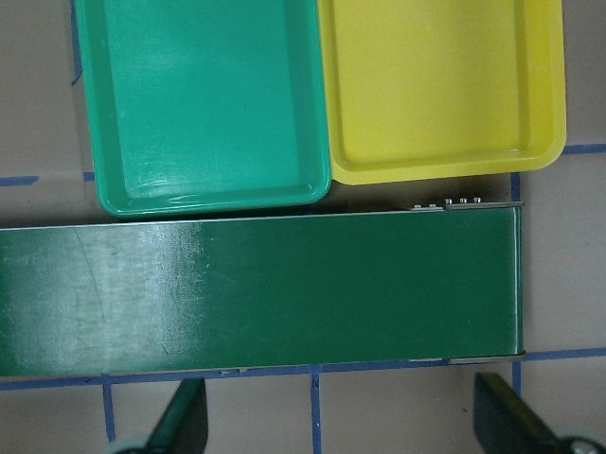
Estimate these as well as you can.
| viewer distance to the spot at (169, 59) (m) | 0.483 |
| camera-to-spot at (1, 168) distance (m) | 0.494 |
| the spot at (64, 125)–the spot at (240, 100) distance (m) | 0.200 |
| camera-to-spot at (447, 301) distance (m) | 0.444 |
